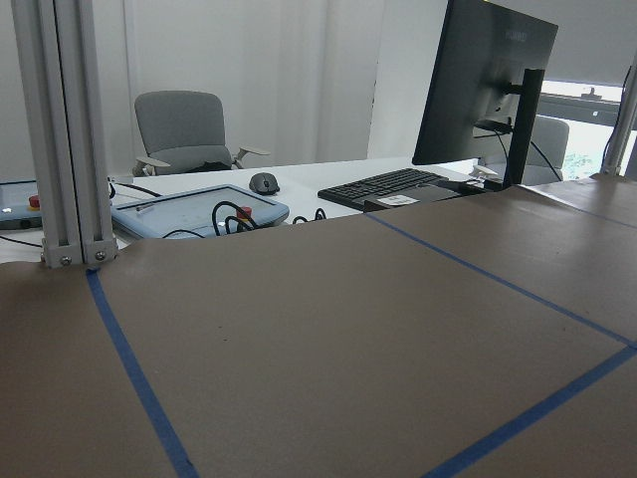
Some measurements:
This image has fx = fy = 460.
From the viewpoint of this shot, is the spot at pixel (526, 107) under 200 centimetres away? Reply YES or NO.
YES
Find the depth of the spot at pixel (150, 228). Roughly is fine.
77 centimetres from the camera.
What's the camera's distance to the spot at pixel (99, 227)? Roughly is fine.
It's 48 centimetres away.
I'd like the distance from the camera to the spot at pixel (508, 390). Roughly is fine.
Looks like 35 centimetres.
